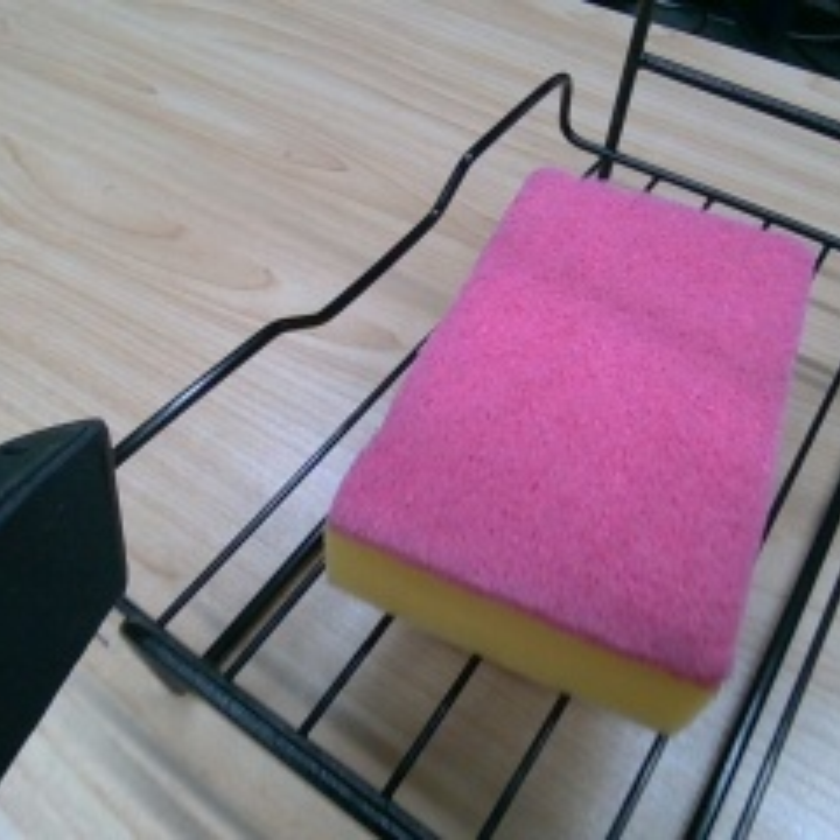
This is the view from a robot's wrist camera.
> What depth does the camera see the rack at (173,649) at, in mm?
134mm from the camera.
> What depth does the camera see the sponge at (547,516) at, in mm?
128mm from the camera.
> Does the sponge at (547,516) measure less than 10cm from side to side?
Yes.
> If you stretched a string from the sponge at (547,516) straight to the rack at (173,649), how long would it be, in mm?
Around 70mm.
